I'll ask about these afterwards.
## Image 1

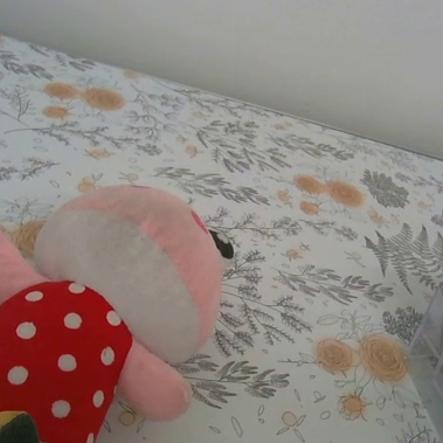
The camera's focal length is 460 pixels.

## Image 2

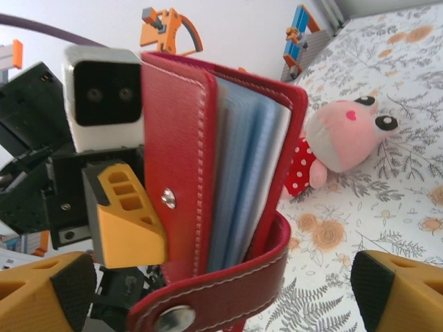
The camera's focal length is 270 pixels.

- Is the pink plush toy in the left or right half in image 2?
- Right
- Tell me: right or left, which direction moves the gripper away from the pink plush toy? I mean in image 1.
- Right
